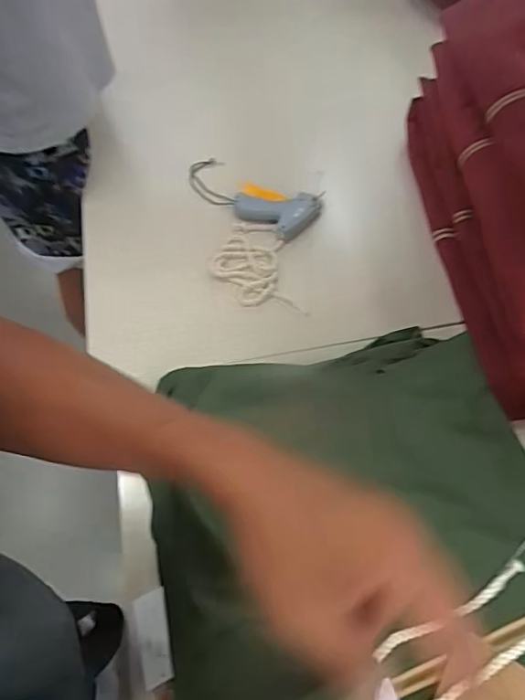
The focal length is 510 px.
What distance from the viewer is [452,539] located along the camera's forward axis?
46.0 cm

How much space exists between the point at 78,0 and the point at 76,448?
2.006 feet

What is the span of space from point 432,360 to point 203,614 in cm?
31.9

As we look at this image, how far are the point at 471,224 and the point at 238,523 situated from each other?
584mm

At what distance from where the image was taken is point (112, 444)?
0.945ft

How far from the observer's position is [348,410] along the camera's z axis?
489 mm

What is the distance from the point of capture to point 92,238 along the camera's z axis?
2.612 feet

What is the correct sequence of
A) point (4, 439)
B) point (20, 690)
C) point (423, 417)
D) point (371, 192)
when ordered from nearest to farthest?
point (20, 690)
point (4, 439)
point (423, 417)
point (371, 192)

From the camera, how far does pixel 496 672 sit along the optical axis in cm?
38.7

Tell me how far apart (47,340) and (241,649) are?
251mm

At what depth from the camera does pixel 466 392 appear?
0.502 meters

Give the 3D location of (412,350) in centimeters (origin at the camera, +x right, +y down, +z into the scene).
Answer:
(16.0, 0.0, 54.9)

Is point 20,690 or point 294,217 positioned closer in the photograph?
point 20,690

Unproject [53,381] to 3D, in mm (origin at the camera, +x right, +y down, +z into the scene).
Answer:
(-124, 19, 305)

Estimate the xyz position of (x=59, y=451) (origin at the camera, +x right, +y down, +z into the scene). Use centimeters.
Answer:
(-12.6, 6.4, 32.0)

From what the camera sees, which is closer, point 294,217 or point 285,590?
point 285,590

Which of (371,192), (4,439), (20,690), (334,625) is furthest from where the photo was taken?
(371,192)

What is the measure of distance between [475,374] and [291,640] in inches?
14.08

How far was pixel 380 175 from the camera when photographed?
4.756 feet

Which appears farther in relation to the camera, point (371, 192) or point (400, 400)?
point (371, 192)

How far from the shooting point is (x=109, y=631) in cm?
42.4

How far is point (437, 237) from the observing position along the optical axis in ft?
2.376

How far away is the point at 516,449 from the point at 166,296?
1.583ft
